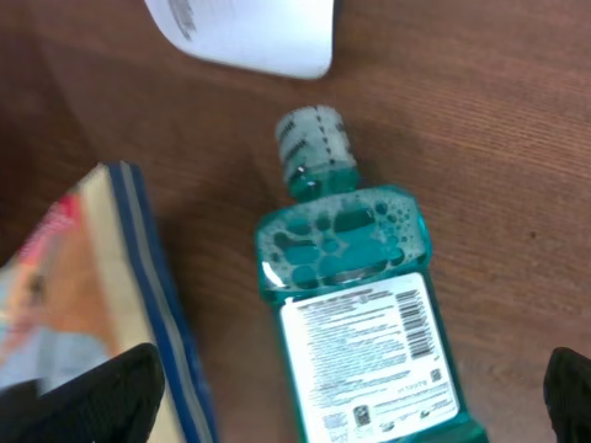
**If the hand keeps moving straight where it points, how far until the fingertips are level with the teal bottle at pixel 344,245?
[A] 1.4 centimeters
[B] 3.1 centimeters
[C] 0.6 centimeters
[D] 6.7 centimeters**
[D] 6.7 centimeters

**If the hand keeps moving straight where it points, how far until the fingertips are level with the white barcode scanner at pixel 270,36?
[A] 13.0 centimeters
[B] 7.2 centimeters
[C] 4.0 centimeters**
[A] 13.0 centimeters

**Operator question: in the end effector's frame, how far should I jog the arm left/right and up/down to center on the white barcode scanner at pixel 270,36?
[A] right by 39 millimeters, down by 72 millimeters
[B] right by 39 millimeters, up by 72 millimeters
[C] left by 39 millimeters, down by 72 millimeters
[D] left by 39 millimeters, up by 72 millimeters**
[D] left by 39 millimeters, up by 72 millimeters

